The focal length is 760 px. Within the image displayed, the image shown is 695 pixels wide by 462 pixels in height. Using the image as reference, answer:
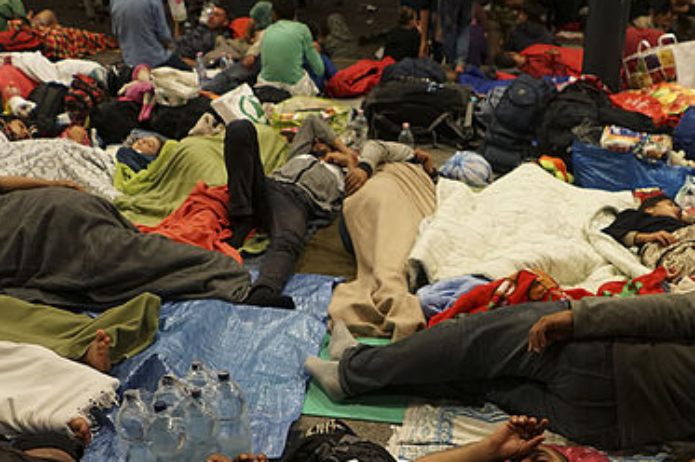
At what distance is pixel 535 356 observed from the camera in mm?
3077

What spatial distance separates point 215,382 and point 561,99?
13.9 feet

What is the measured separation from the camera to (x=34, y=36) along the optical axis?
963 centimetres

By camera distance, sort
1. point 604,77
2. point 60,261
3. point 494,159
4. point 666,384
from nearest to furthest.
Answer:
point 666,384
point 60,261
point 494,159
point 604,77

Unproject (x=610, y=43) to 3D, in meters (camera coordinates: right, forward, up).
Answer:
(2.58, 7.43, 1.81)

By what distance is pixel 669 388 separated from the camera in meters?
2.85

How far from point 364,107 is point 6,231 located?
3.70 meters

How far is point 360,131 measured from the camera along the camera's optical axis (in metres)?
6.74

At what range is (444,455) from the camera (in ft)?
8.34

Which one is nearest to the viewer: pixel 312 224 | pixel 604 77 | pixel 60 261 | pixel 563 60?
pixel 60 261

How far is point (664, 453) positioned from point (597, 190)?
99.4 inches

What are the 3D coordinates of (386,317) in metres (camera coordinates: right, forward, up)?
(0.20, 3.77, -0.44)

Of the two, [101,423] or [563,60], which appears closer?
[101,423]

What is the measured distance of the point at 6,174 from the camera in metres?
5.35

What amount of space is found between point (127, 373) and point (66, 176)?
7.81ft

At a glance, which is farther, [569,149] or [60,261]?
[569,149]

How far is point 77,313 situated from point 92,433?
0.96 meters

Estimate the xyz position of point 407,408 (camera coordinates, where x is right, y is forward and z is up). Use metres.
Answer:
(0.27, 3.27, -0.79)

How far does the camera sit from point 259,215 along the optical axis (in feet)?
16.3

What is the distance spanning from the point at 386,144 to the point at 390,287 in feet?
6.49

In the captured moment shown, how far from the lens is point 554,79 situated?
8383 mm

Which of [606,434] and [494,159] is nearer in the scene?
[606,434]

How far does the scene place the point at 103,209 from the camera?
14.3 feet
